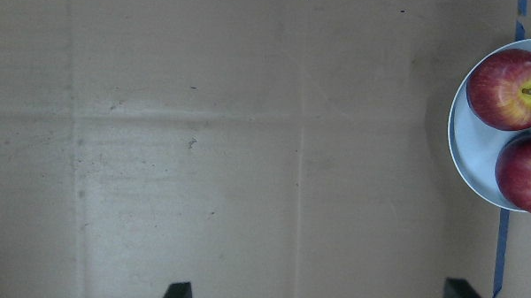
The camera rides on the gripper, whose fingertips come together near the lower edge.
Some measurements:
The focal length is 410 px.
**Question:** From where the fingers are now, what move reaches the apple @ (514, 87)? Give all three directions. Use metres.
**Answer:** Right 0.199 metres; up 0.089 metres; forward 0.225 metres

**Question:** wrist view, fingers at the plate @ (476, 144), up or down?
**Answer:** Up

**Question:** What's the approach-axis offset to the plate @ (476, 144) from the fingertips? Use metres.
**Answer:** 0.289 metres

